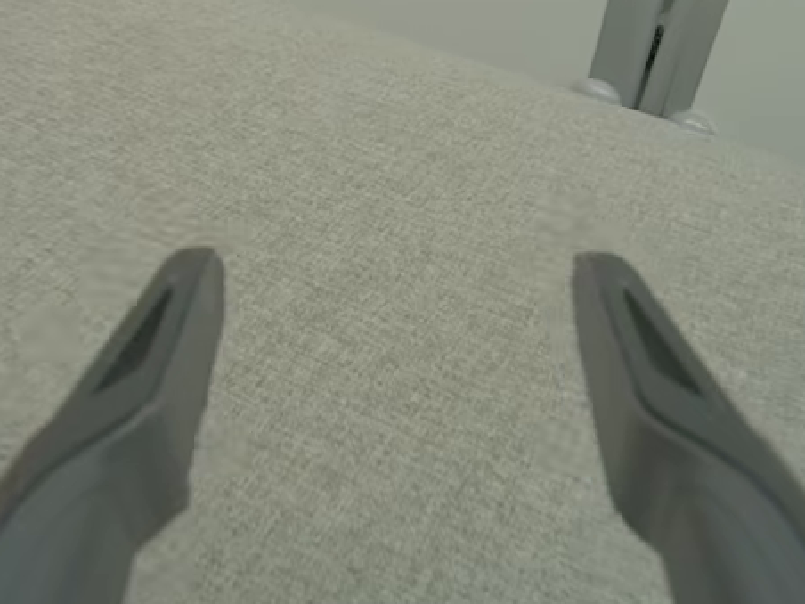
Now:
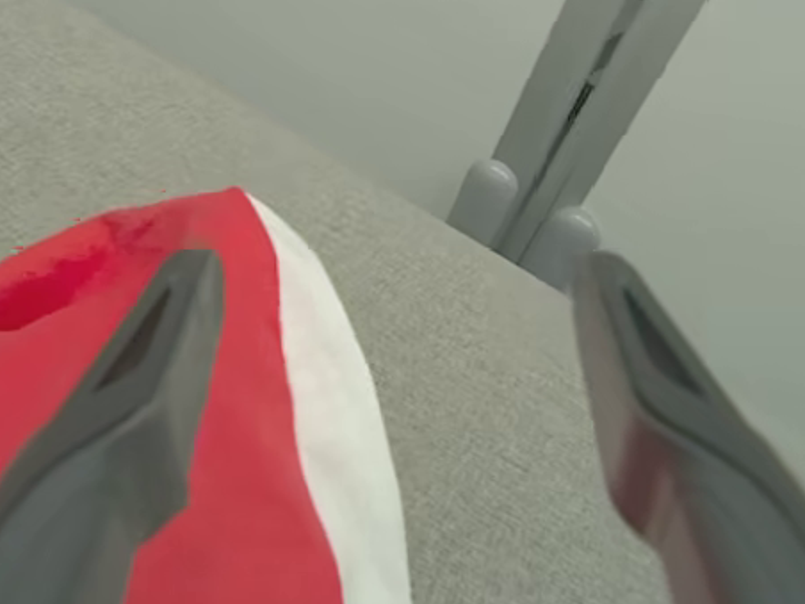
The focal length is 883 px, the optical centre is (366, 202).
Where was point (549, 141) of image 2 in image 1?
[644, 49]
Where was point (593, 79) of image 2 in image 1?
out of view
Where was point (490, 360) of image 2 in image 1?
[638, 153]
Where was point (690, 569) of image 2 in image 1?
on the gripper
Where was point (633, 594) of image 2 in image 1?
out of view
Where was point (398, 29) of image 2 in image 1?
out of view
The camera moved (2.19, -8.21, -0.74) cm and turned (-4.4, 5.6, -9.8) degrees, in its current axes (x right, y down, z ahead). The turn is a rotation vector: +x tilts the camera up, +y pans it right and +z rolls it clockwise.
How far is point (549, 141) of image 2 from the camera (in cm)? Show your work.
Match in image 1: (644, 49)
Lens distortion: small
With the camera's turn undone = (644, 49) rotated by (4.4, -5.6, 9.8) degrees = (582, 25)
Parallax in y = 25 − 141 = -116 px
Pixels from centre = 25 − 202 = -177 px
Depth = (focal length × move down − pixels from centre × move ahead) / parallax = (883 × (-8.21) − (-177) × (-0.74)) / (-116) = (-7249.43 − 130.98) / (-116) = -7380.41 / (-116) = 63.6 cm
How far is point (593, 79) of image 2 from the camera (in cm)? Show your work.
Match in image 1: out of view, so can't triangulate
Depth ≈ 59.7 cm
